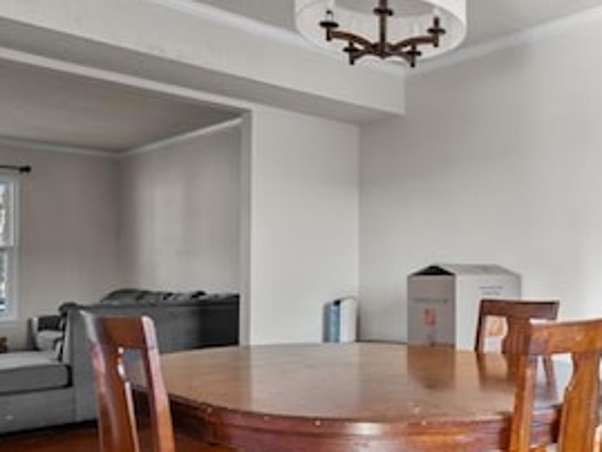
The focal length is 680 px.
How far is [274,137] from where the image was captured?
4701mm

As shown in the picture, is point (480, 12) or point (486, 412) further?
point (480, 12)

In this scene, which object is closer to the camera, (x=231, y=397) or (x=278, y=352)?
(x=231, y=397)

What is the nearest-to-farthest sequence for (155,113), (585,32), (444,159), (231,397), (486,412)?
(486,412)
(231,397)
(585,32)
(444,159)
(155,113)

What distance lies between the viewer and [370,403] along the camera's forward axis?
1.55 m

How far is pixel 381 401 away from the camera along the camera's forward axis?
5.15 feet

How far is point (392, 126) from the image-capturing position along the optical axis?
4.82 m

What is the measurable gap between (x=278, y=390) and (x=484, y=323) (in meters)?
1.16

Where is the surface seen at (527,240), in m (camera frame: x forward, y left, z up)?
(3.79, -1.32, -0.08)

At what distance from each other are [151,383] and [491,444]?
763mm

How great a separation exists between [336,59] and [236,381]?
9.58 ft

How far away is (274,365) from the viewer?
2195mm

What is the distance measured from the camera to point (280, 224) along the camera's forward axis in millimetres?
4672

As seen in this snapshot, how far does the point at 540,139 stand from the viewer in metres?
3.75

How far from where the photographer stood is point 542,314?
2.29 m

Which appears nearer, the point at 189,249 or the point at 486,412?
the point at 486,412

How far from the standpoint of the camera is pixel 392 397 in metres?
1.62

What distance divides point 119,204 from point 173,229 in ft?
4.23

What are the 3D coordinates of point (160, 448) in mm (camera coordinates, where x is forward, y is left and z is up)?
(1568, 297, -493)

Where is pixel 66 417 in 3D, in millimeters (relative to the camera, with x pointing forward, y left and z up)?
(4981, 1527, -1311)

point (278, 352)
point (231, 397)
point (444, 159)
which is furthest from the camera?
point (444, 159)

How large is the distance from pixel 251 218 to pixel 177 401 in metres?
2.91

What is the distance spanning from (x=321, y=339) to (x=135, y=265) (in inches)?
152
